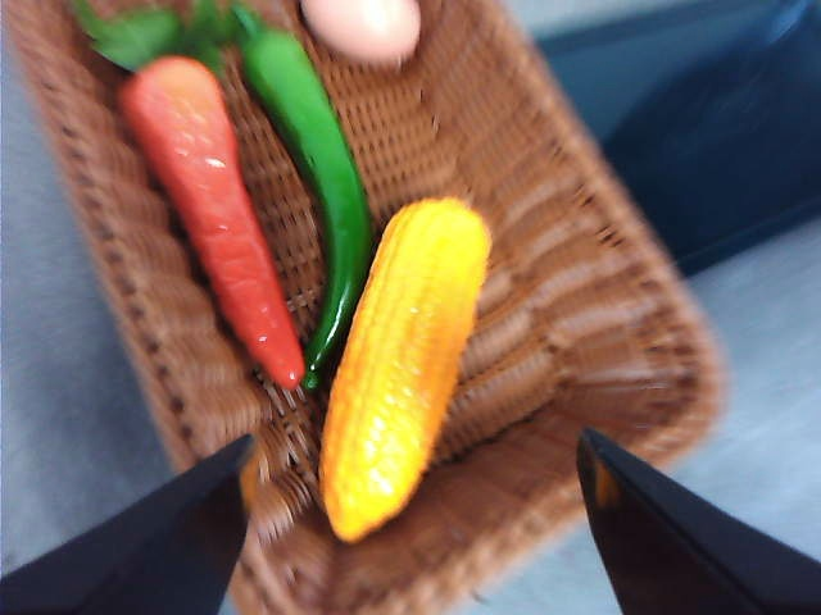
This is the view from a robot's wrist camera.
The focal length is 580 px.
Find: distance between gripper tips and the green chili pepper near column 314, row 167.
[1] 0.330 metres [2] 0.166 metres [3] 0.042 metres [4] 0.083 metres
[2] 0.166 metres
Is the target, the carrot near column 212, row 219, left or right of where the fingers are?
[1] right [2] left
[2] left
Does the pale pinkish egg near column 362, row 24 lie left or right of the jaws?
[1] left [2] right
[1] left
whats the distance to the corn near column 400, row 358 from the gripper fingers
[1] 0.065 metres [2] 0.096 metres
[2] 0.096 metres
